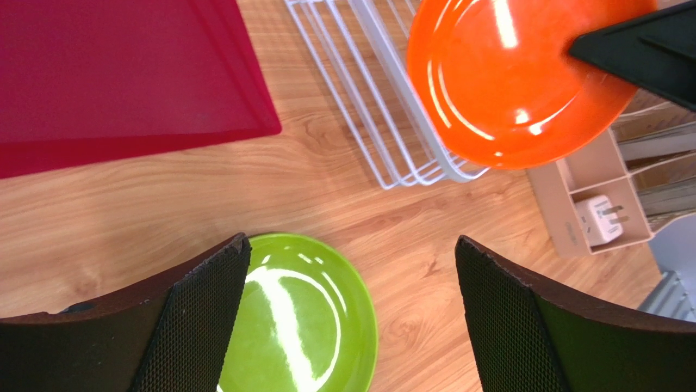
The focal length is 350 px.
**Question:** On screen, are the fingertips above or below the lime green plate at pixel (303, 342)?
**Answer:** Above.

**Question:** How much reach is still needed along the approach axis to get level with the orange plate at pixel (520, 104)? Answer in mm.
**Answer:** 123 mm.

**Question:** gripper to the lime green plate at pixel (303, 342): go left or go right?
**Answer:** Left.

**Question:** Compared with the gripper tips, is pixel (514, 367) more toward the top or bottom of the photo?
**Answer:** Bottom.

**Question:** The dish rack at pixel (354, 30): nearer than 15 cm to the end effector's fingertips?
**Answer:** No.

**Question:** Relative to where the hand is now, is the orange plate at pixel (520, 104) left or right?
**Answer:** Right.

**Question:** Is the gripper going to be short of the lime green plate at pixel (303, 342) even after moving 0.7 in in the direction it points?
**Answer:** No.

